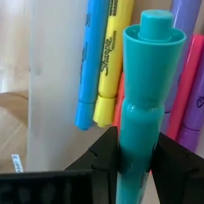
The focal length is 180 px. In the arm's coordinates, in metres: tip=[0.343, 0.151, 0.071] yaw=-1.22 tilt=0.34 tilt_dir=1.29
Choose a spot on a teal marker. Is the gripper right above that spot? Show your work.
Teal marker: pixel (146, 85)
Going straight down, the gripper lands at: (135, 135)
Gap right in the picture ~ 0.011 m
Gap up in the picture ~ 0.032 m
Picture right, in the arm's axes = (cos(yaw), sin(yaw)) = (cos(-1.22), sin(-1.22)) = (0.344, -0.939)
Picture up, in the arm's axes = (-sin(yaw), cos(yaw)) = (0.939, 0.344)
Move = gap right * picture right + gap up * picture up = 0.011 * (0.344, -0.939) + 0.032 * (0.939, 0.344) = (0.034, 0.001) m
Goal = tip + move = (0.343, 0.151) + (0.034, 0.001) = (0.377, 0.152) m
Length of the move = sqrt(0.034**2 + 0.001**2) = 0.034 m
Lined up (within 0.02 m)? 0.034 >= 0.02, so no
